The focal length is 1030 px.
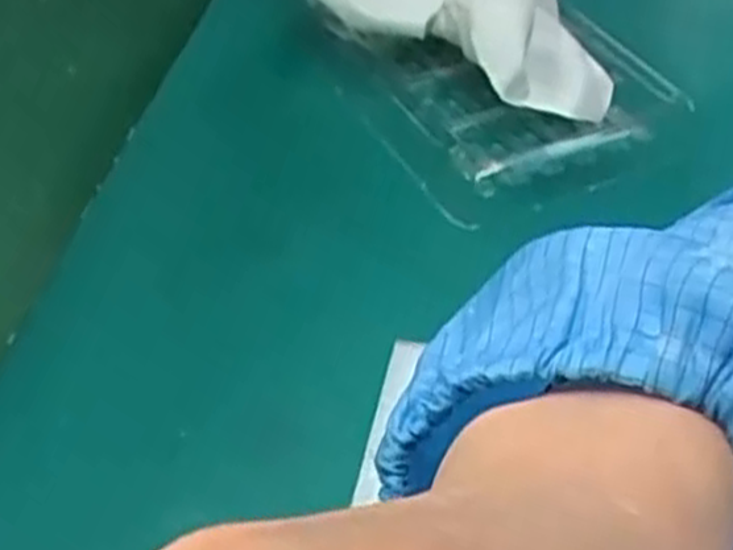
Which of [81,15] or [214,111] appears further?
[81,15]

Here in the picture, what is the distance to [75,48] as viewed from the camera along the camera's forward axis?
1.962ft

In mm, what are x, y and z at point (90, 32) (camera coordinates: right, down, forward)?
(-161, -142, 610)

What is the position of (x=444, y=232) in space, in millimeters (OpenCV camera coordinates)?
(34, -18, 448)

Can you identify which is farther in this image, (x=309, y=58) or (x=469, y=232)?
(x=309, y=58)

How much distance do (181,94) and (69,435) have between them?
0.556 ft

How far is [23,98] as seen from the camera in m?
0.565

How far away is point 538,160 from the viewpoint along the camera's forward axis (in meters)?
0.458

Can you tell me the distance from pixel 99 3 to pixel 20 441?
0.294 metres

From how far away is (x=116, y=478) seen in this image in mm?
461

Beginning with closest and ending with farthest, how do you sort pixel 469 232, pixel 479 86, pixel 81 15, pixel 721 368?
pixel 721 368, pixel 469 232, pixel 479 86, pixel 81 15

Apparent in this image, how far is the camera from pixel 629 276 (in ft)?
0.638

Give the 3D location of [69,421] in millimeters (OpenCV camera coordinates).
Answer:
(-128, 63, 464)

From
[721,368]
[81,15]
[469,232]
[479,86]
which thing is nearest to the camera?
[721,368]

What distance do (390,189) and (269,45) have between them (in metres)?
0.112

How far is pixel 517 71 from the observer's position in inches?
18.22

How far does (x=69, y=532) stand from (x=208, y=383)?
0.282 feet

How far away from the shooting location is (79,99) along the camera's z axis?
21.96 inches

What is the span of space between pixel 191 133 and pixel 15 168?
9.1 centimetres

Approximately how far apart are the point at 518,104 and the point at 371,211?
84 mm

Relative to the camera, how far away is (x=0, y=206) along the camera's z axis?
492mm

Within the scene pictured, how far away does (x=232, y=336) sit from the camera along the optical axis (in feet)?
1.543

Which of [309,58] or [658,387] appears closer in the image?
[658,387]
